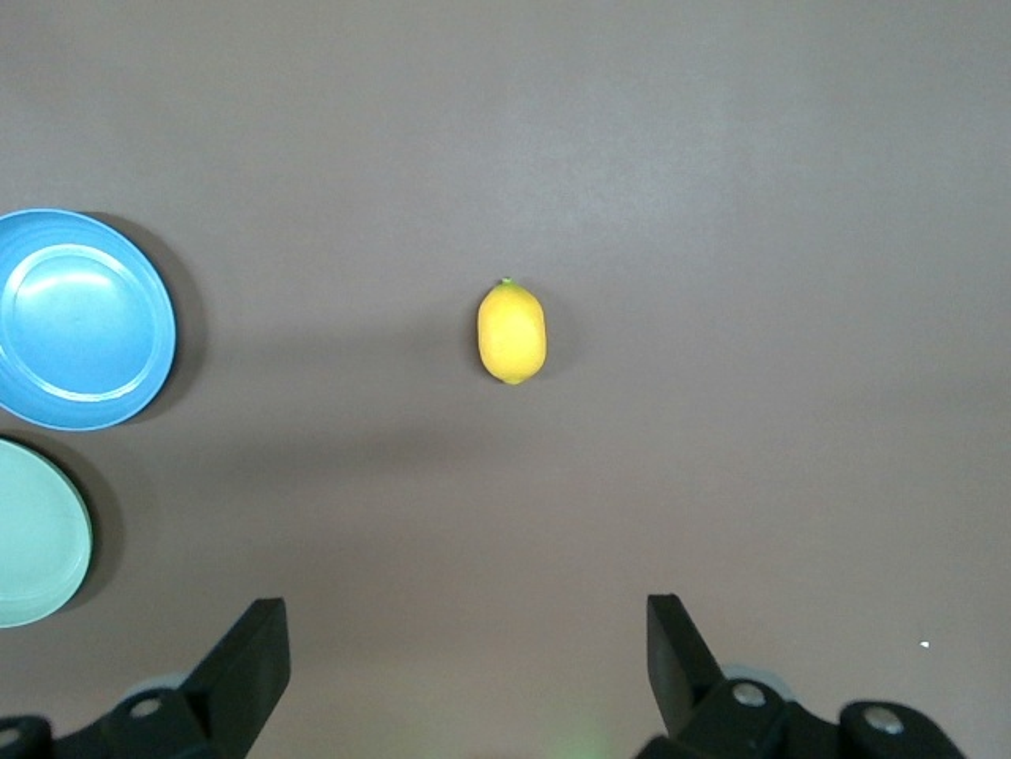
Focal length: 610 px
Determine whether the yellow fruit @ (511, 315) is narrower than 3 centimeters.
No.
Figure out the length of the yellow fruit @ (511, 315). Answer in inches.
Around 3 inches long.
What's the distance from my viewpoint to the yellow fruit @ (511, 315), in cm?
52 centimeters or so.
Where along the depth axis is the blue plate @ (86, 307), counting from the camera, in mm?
I'd estimate 551 millimeters.
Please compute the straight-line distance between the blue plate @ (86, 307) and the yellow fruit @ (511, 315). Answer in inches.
~15 inches
